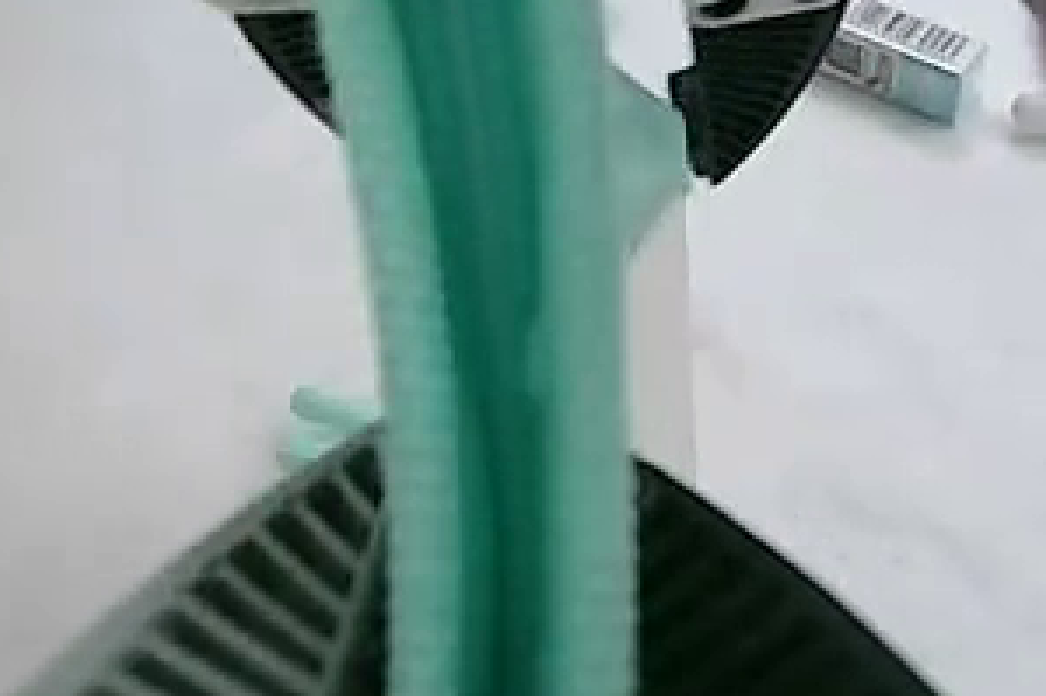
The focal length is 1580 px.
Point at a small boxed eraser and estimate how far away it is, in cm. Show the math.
Pixel: (914, 64)
Edge pixels: (887, 98), (918, 20)
Size in the image = √((918 - 887)² + (98 - 20)²) = 84 px
Physical size ≈ 2.0 cm
Distance from the camera = focal length × physical size / size in the image = 1580 × 2.0 / 84 = 37.6 cm
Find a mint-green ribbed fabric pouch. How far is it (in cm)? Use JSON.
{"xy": [526, 596], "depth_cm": 10.3}
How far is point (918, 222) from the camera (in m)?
0.340
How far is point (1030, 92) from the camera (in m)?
0.365
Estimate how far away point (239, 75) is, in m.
0.382
